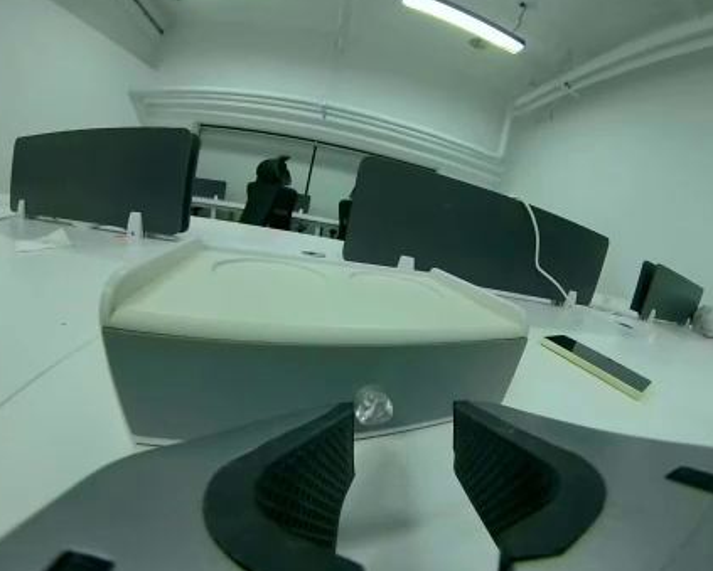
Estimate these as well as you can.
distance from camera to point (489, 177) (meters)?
3.31 m, roughly.
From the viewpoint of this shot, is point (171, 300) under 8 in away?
Yep
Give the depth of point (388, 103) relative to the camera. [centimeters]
Close to 296 cm.
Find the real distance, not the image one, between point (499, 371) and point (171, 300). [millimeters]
About 189 mm apart.
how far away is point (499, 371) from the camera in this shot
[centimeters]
15 cm, roughly.
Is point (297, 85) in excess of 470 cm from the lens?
Nope
